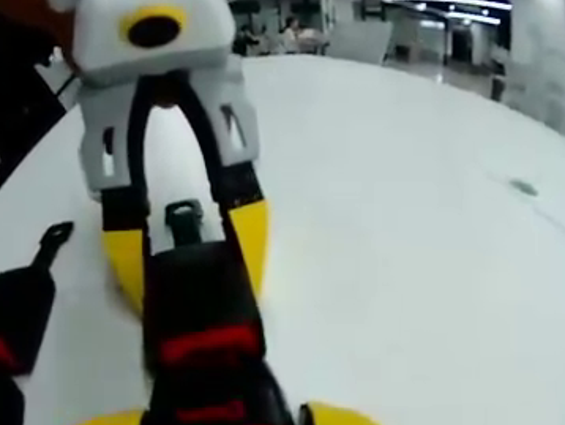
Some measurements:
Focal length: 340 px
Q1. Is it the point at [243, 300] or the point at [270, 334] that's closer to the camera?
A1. point at [243, 300]

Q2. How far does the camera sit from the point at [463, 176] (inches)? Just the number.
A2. 13.1

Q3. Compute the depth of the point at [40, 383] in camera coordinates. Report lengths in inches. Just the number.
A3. 4.6

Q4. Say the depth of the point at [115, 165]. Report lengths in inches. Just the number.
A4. 6.0

